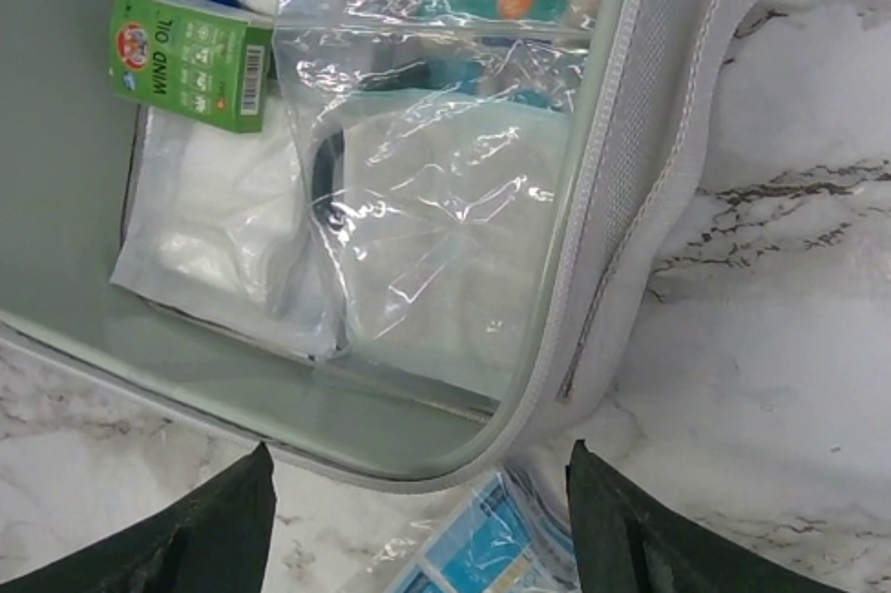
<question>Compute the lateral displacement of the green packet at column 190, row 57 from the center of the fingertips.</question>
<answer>About 79 millimeters to the left.</answer>
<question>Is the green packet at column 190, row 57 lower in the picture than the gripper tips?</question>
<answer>No.</answer>
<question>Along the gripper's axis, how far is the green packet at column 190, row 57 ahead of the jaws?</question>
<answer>The green packet at column 190, row 57 is 155 millimeters ahead.</answer>
